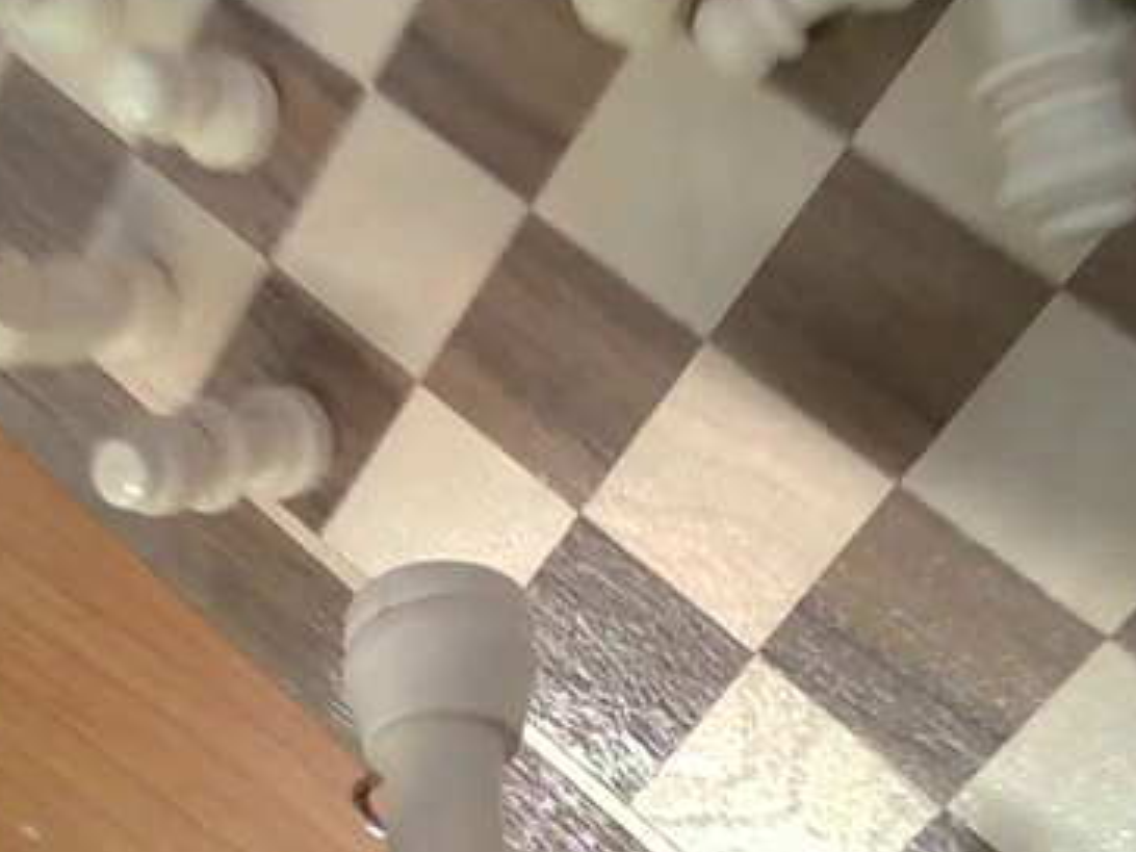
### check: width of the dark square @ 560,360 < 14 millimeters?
no

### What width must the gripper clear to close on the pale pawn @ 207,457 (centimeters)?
Best guess: 1.5 centimeters.

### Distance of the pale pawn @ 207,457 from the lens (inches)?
Around 6.3 inches.

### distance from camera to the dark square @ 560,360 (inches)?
Approximately 6.7 inches.

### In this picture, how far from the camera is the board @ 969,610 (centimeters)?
Looks like 15.3 centimeters.

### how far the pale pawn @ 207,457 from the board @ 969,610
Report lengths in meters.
Best guess: 0.099 meters.

